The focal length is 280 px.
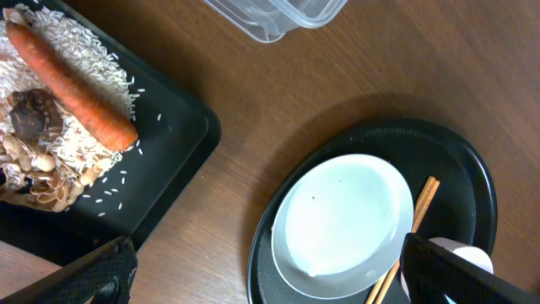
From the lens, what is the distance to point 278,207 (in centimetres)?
31.1

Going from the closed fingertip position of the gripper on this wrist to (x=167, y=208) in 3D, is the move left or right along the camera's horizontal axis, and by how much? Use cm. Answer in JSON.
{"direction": "left", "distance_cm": 10.3}

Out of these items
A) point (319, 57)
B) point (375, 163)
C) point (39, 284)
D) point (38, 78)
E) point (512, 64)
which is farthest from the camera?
point (512, 64)

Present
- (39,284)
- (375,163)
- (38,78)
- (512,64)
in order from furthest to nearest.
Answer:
(512,64) → (375,163) → (38,78) → (39,284)

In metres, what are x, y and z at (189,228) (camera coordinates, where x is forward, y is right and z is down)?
(0.301, -0.089, 0.083)

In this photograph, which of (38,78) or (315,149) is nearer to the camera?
(38,78)

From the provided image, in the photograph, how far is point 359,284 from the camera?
355 mm

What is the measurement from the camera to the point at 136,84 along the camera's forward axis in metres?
0.254

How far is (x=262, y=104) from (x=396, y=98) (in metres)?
0.168

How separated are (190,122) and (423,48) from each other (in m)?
0.287

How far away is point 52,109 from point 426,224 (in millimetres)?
448

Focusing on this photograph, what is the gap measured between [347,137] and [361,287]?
0.198 meters

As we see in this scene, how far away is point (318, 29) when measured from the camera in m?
0.291

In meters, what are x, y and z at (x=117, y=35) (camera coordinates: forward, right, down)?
(0.245, -0.138, -0.106)

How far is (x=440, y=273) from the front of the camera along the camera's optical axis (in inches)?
2.93

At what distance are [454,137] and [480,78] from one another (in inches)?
3.59

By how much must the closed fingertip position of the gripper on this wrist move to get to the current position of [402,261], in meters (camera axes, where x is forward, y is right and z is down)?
(0.000, 0.047, 0.004)

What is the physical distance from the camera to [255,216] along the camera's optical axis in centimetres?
31.8

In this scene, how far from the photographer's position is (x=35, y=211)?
25.4cm

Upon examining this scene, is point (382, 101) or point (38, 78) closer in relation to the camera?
point (38, 78)

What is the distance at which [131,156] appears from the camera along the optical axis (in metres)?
0.268

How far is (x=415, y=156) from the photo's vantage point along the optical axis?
0.351 m

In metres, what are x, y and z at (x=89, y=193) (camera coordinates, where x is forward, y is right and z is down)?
(0.265, -0.177, 0.040)

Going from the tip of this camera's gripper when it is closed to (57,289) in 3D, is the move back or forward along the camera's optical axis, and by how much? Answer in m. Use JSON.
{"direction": "back", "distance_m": 0.034}

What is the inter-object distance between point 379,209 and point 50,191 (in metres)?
0.358

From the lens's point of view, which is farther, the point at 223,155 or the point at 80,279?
the point at 223,155

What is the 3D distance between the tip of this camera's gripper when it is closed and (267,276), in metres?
0.268
